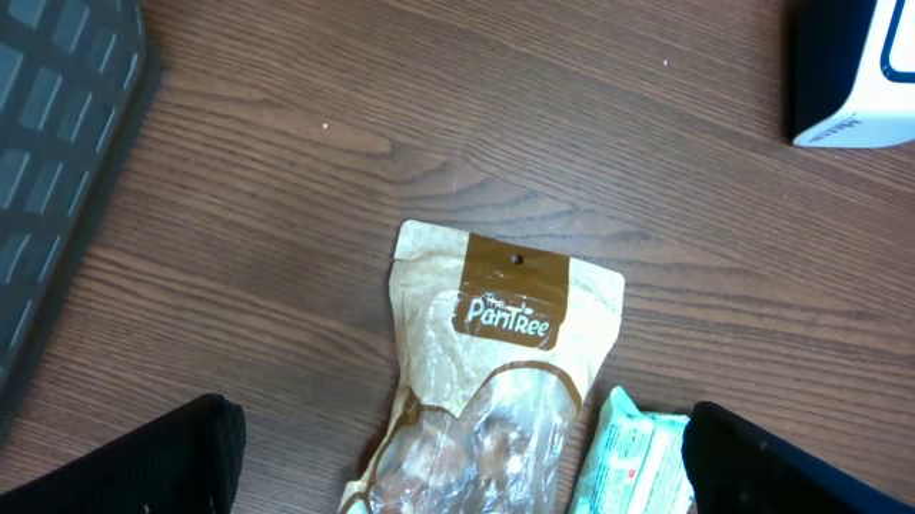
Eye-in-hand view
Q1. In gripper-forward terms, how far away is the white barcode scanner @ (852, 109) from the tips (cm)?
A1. approximately 22.4 centimeters

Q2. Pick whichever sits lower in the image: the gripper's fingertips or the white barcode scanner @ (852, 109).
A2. the gripper's fingertips

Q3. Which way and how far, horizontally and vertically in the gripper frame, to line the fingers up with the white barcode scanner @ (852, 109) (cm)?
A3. right by 24.2 centimeters, up by 3.0 centimeters

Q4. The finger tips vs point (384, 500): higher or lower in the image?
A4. higher

